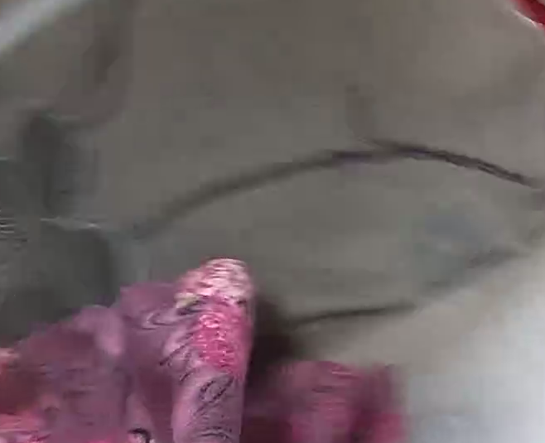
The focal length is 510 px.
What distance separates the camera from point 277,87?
19.8cm

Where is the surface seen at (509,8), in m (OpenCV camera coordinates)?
(0.105, -0.098, 0.194)

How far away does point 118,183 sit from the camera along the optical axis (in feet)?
0.714

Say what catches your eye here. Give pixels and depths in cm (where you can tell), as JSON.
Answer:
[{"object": "garment", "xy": [212, 358]}, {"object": "grey pillow", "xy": [229, 69], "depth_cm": 19.9}]

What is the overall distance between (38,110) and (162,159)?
0.218 ft

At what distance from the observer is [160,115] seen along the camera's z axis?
0.208 metres

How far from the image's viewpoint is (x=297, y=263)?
0.711 feet

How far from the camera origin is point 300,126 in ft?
0.658

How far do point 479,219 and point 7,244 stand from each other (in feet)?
0.740

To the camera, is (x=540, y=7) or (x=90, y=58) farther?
(x=540, y=7)

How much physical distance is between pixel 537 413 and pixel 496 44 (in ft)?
0.475

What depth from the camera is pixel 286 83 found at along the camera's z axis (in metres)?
0.197

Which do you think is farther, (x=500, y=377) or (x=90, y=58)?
(x=90, y=58)

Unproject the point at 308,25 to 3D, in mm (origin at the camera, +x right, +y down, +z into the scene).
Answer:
(16, -78, 191)

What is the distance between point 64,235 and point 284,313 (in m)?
0.110

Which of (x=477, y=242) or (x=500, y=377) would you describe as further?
(x=477, y=242)

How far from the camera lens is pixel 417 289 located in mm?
220

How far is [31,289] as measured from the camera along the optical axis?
0.777 feet
